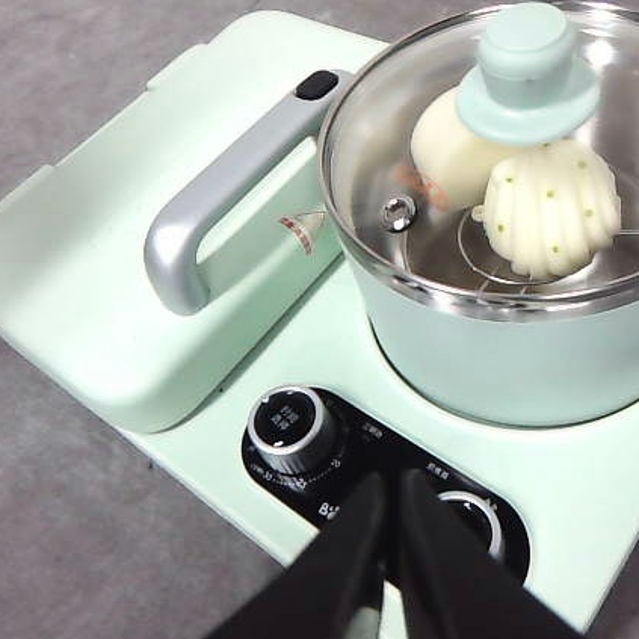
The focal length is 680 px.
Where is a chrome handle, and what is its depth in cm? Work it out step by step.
Position in the image: (219, 207)
Edges: (158, 295), (293, 89)
Span in the image = √((293 − 158)² + (295 − 89)²) = 246 px
Physical span ≈ 11.4 cm
Depth = focal length × physical span ÷ span in the image = 680 × 11.4 ÷ 246 = 31.5 cm
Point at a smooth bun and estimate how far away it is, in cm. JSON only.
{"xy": [452, 148], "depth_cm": 29.0}
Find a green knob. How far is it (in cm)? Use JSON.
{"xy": [529, 67], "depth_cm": 21.5}
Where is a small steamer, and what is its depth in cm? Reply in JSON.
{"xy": [546, 328], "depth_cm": 22.0}
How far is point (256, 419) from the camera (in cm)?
28.3
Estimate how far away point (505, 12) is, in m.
0.22
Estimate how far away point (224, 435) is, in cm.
30.5
